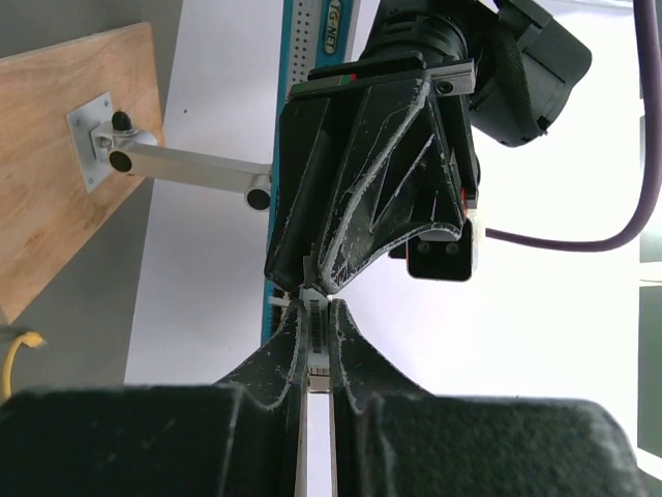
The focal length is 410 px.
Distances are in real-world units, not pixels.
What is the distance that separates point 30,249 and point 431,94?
0.440 m

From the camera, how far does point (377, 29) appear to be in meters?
0.209

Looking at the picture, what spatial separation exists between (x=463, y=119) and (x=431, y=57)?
40 millimetres

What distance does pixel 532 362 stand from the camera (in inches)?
29.54

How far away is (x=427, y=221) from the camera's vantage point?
188 mm

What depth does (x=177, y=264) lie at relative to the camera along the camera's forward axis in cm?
73.1

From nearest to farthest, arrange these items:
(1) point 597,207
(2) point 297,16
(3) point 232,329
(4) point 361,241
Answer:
(4) point 361,241 < (2) point 297,16 < (3) point 232,329 < (1) point 597,207

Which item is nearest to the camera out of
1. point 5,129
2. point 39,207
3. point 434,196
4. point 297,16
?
point 434,196

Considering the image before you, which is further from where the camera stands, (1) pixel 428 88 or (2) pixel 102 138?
(2) pixel 102 138

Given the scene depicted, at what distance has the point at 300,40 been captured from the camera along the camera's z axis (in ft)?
0.846

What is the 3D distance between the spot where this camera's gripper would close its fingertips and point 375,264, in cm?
60.3

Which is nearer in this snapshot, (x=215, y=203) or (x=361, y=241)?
(x=361, y=241)

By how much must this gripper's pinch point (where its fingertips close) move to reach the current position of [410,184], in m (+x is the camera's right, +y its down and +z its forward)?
(0.040, -0.051, 0.036)

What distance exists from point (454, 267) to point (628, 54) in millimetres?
852

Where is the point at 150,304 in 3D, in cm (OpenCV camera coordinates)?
(-32.2, 9.4, 72.0)

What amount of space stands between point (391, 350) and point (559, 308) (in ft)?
1.089

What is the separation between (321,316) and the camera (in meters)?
0.128

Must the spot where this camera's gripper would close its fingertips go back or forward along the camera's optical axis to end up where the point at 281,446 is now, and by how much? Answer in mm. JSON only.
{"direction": "back", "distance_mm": 97}

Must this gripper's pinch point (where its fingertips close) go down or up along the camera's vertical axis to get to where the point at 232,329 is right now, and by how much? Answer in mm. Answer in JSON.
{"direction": "down", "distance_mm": 120}

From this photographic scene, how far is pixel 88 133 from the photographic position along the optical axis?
491 millimetres

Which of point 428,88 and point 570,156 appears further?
point 570,156

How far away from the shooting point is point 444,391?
0.734 meters

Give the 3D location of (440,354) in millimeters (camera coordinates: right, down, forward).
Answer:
(200, 187, 739)

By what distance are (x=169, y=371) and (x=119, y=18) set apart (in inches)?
22.02

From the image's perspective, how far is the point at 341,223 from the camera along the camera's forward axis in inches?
5.10

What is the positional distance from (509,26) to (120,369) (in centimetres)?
71.3

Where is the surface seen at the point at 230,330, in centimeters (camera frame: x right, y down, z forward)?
(-18.1, 14.2, 73.0)
